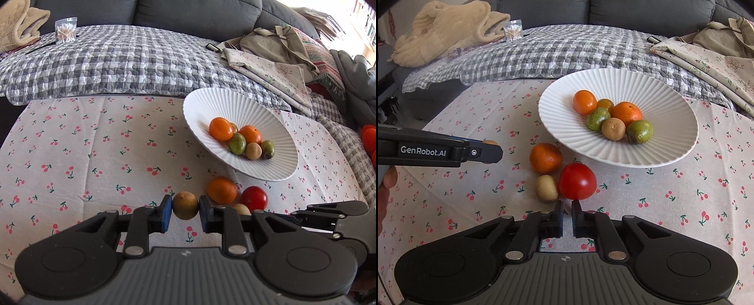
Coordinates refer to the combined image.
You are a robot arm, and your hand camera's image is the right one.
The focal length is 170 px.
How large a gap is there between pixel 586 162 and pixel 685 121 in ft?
0.486

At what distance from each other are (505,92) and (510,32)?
35.4cm

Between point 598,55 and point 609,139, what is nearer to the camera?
point 609,139

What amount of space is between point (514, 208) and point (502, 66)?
0.387m

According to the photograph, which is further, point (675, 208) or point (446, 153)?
point (675, 208)

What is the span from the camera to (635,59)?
0.298 metres

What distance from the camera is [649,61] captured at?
292 mm

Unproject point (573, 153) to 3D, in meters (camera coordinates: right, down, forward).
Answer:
(0.009, -0.012, 0.218)

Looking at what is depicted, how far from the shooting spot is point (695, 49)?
32.3cm

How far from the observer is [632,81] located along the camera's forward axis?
26.1cm

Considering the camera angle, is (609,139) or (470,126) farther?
(470,126)

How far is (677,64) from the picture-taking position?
278mm

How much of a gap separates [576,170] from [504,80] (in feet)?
1.195

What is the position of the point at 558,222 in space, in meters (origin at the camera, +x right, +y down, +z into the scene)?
(-0.005, 0.032, 0.090)

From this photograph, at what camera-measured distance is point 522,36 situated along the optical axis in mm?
518

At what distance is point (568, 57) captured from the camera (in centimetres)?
33.5

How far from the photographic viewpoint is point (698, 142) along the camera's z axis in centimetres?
20.5
